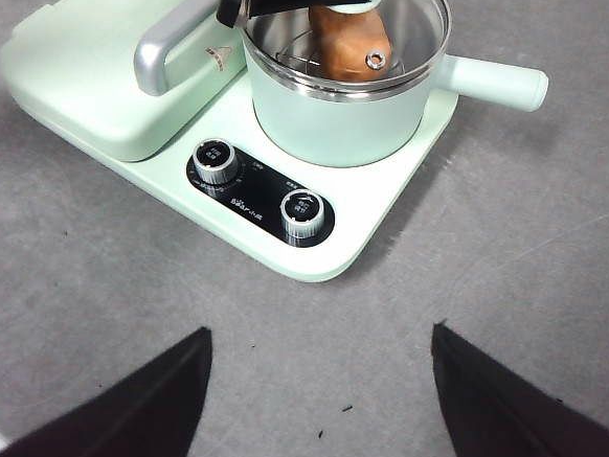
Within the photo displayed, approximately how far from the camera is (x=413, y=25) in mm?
379

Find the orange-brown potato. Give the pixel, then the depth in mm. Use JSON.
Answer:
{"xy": [339, 36], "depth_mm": 349}

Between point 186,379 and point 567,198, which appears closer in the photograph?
point 186,379

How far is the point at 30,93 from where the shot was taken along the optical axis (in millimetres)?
390

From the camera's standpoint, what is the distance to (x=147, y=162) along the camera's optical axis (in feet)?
1.28

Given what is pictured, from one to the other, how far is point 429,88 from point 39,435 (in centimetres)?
34.3

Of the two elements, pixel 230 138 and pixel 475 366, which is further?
pixel 230 138

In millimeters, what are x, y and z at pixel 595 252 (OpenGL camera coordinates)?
(262, -22, -417)

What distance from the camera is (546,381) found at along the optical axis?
367mm

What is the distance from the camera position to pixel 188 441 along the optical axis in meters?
0.11

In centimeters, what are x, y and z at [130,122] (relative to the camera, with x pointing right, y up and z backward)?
(-13.4, 8.1, -36.9)

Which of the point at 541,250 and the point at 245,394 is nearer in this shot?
the point at 245,394

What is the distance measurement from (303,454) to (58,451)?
30.4 centimetres

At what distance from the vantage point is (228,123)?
0.41 metres

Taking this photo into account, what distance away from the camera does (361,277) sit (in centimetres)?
40.7

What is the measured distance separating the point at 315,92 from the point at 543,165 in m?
0.27

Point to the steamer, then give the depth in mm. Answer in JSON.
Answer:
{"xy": [343, 110], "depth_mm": 332}

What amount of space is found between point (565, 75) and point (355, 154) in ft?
1.00

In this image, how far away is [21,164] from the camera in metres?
0.46
